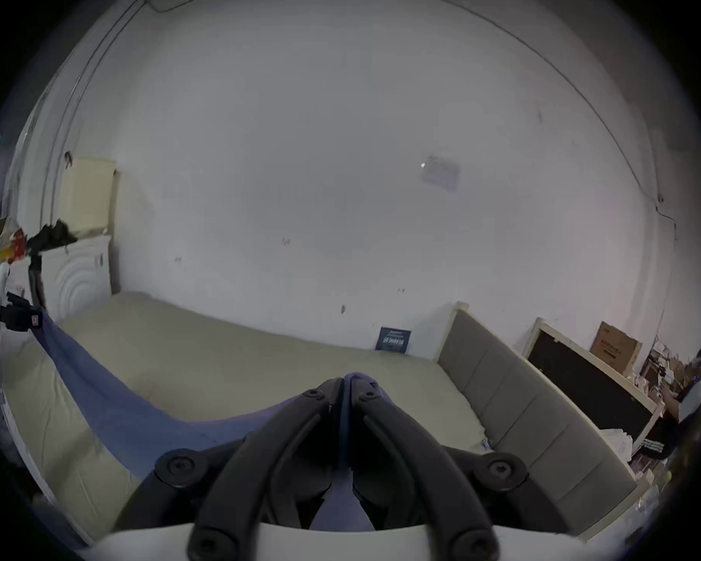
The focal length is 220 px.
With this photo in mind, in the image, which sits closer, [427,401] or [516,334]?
[427,401]

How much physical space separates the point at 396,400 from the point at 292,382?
393 mm

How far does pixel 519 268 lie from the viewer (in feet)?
3.664

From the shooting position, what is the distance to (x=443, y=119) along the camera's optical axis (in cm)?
89.1

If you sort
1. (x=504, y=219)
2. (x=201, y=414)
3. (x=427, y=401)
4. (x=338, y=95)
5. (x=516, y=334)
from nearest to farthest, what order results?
(x=201, y=414) → (x=427, y=401) → (x=338, y=95) → (x=504, y=219) → (x=516, y=334)

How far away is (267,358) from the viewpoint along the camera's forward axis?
2.757 ft

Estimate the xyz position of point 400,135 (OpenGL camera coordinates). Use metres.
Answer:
(0.247, 0.714, -0.911)

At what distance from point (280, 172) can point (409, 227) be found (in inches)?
26.65

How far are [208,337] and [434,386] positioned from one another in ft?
3.419

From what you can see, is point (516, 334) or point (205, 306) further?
point (516, 334)

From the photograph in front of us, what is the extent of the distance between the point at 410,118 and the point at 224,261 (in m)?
1.202

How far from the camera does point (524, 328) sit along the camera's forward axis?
1.229 m

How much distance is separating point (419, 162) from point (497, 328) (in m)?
1.108

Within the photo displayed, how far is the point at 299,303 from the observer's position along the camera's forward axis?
1.075 m

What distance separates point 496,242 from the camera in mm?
1068

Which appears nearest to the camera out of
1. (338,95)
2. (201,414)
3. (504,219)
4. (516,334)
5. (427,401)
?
(201,414)

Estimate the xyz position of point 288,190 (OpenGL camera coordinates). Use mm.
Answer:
(-291, 424, -949)

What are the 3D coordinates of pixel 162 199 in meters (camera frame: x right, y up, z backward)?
(-1.068, 0.471, -0.889)

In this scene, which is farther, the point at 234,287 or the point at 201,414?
the point at 234,287

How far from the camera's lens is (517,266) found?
1.112m

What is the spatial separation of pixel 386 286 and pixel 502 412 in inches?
30.34

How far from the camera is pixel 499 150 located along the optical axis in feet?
3.074

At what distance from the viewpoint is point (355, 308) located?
110.2cm
